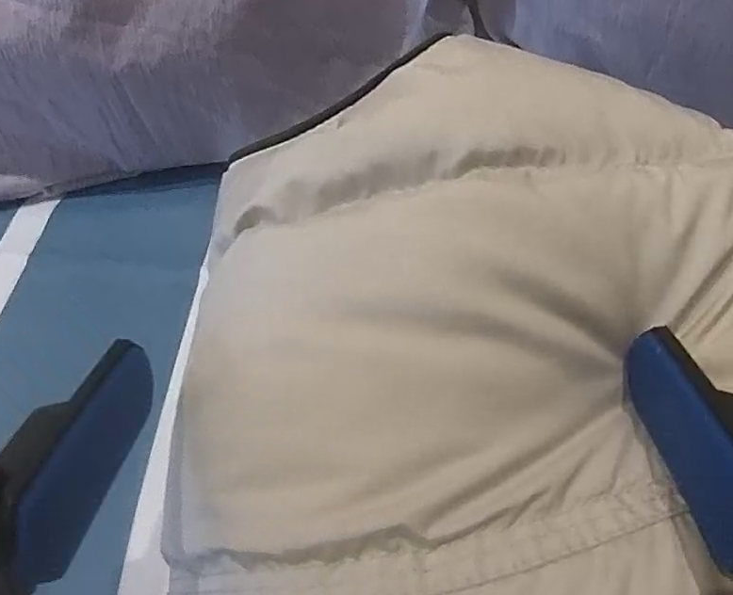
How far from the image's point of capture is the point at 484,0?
277 mm

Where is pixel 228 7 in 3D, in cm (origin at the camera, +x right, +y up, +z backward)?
(-6.6, 13.3, -23.9)

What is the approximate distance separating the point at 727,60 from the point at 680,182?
199 mm

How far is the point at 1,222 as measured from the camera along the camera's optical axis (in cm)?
29.4

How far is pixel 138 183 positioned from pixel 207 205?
0.175 feet

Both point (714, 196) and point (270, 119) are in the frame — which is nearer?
point (714, 196)

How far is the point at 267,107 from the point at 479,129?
20.1 centimetres

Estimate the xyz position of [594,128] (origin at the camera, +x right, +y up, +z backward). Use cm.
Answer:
(4.8, 3.4, -10.9)

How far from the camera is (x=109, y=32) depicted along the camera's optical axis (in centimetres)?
23.4

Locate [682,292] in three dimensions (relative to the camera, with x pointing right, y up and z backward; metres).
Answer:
(0.063, -0.001, -0.104)

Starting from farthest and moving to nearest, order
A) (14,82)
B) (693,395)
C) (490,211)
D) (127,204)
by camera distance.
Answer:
(127,204) → (14,82) → (490,211) → (693,395)

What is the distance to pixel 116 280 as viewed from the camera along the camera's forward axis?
0.866 feet

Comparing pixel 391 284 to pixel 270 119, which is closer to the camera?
pixel 391 284

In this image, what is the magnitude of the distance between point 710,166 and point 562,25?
189 mm

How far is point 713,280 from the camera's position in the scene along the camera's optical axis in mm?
103

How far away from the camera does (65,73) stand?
242mm

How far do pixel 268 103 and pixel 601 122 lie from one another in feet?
0.677

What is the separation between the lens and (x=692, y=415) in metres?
0.078

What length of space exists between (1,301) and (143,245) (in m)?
0.084

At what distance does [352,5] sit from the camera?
0.855 feet

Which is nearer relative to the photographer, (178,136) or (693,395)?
(693,395)

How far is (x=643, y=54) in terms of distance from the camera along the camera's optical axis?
9.86 inches

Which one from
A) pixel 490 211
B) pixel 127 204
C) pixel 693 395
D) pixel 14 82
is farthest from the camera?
pixel 127 204
